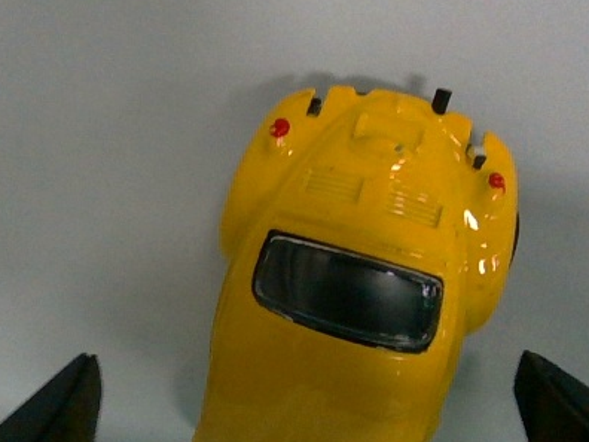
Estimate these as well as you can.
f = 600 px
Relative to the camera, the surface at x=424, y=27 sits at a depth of 10 cm.
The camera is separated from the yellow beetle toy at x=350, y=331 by 8 cm.
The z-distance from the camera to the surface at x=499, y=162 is 9 cm.
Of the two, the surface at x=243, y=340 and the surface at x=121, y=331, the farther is the surface at x=121, y=331.
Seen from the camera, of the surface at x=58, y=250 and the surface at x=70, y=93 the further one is the surface at x=58, y=250.
